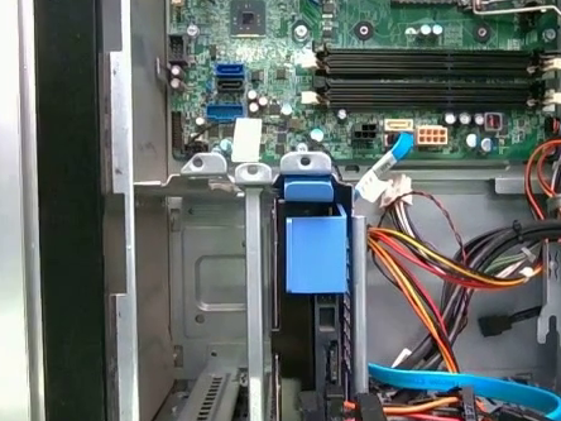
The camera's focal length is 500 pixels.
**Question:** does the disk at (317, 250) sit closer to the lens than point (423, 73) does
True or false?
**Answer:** true

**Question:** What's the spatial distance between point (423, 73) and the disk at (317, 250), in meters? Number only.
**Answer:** 0.181

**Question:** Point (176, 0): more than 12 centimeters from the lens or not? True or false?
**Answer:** true

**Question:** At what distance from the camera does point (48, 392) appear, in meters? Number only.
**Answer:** 0.155

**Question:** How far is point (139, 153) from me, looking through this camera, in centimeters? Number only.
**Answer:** 26.1

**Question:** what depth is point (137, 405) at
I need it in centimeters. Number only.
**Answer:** 16.2

